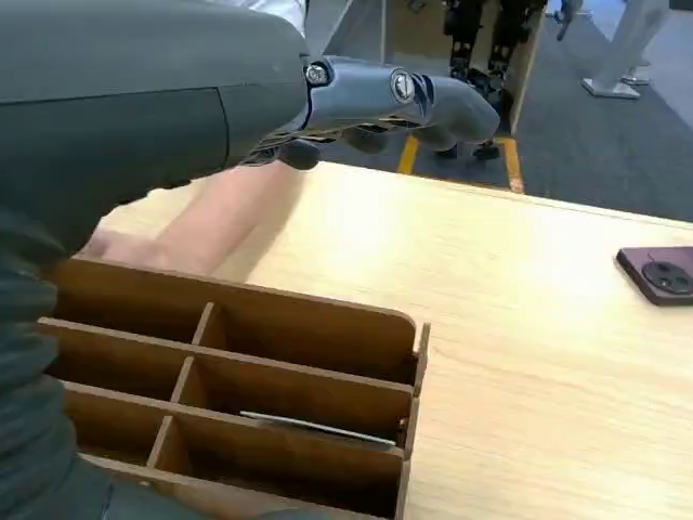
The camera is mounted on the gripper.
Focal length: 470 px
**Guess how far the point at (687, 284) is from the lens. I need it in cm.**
41.7 cm

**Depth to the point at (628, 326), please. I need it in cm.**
39.1 cm

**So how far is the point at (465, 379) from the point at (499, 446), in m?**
0.056 m

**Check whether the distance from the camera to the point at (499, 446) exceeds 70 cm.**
Nope

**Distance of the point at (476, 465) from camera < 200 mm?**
Nope

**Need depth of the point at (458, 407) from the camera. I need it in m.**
0.326 m

